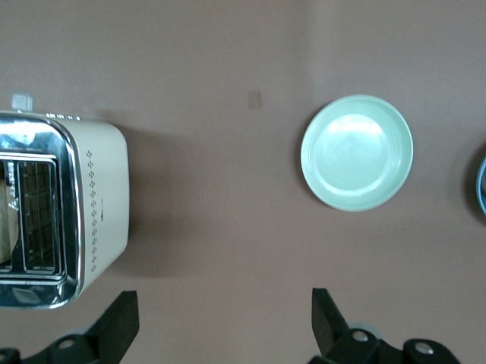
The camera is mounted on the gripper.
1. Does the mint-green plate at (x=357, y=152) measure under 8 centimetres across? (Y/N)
N
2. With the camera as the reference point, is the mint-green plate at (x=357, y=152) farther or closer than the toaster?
farther
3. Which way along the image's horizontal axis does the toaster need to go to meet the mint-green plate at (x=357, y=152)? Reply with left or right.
right
